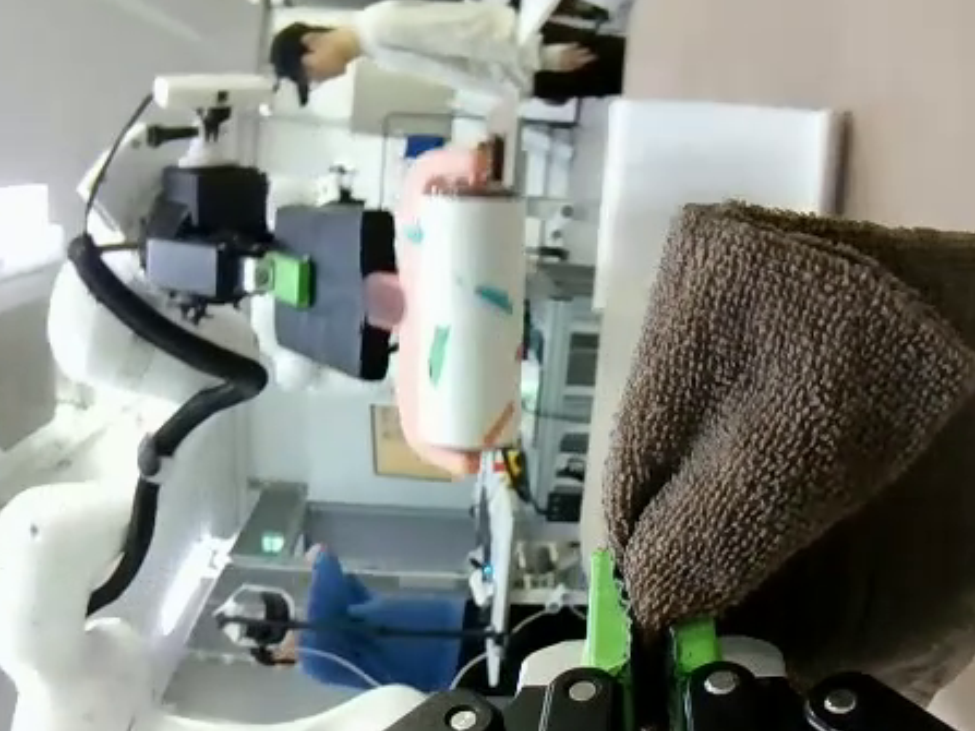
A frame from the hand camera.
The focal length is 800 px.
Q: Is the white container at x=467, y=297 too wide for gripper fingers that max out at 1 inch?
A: Yes
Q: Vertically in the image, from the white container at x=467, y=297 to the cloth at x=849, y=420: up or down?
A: Down
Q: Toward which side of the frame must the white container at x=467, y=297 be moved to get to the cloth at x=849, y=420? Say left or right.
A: Right
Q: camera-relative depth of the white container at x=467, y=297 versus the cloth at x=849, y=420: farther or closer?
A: Farther
